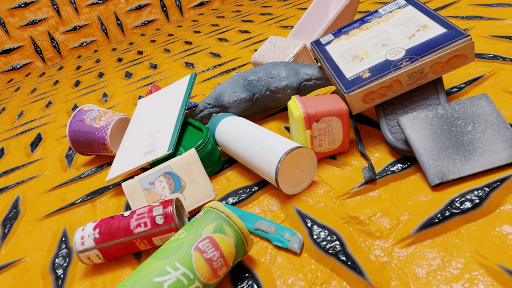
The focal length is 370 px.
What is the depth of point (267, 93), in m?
0.655
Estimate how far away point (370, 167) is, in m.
0.533
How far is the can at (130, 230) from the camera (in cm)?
46.7
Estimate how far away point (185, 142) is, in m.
0.568
